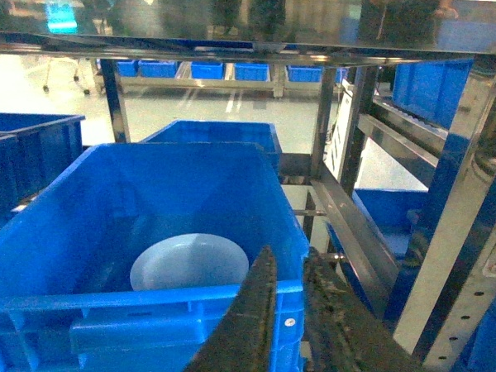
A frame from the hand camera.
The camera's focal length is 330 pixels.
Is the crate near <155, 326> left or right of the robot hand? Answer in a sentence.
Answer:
With the gripper as reference, the crate near <155, 326> sits to the left.
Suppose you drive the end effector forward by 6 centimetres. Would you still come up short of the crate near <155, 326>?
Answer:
yes
